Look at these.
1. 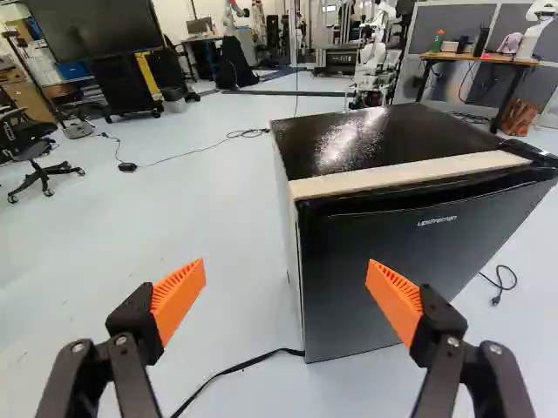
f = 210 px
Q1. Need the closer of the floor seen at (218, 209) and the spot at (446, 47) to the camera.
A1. floor seen at (218, 209)

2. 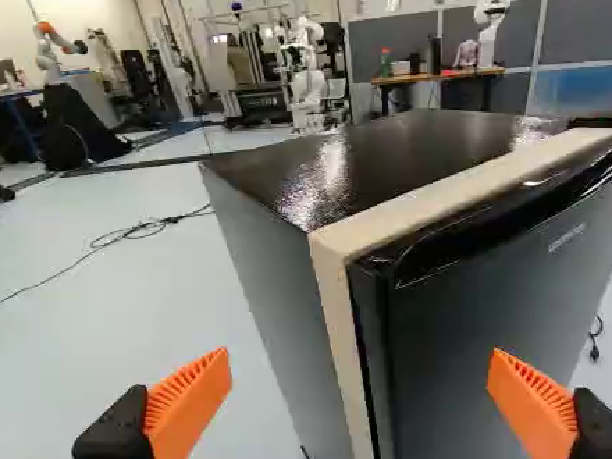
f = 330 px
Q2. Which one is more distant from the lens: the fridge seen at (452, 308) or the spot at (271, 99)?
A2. spot at (271, 99)

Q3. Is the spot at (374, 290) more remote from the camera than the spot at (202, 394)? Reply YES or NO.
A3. YES

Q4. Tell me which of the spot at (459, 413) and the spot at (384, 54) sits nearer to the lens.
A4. spot at (459, 413)

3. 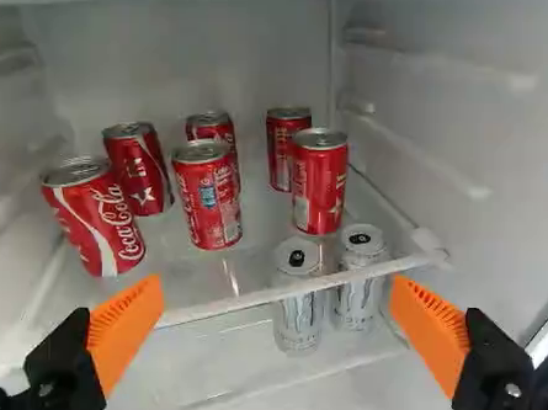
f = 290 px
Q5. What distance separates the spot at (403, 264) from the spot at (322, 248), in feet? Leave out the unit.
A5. 0.3

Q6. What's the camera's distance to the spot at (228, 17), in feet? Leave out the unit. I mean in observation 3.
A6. 1.2

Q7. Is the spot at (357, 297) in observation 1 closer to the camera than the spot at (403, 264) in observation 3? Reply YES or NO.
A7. NO

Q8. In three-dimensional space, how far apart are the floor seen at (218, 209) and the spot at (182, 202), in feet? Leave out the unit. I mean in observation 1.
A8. 1.1

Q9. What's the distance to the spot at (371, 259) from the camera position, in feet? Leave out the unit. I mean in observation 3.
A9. 1.1

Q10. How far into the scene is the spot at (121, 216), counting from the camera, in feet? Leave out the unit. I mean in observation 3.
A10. 0.9

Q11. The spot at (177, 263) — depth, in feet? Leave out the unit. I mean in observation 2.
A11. 6.8

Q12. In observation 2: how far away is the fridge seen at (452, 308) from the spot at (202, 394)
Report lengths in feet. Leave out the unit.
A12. 0.6

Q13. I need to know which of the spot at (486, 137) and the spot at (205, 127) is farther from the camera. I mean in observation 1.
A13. spot at (205, 127)

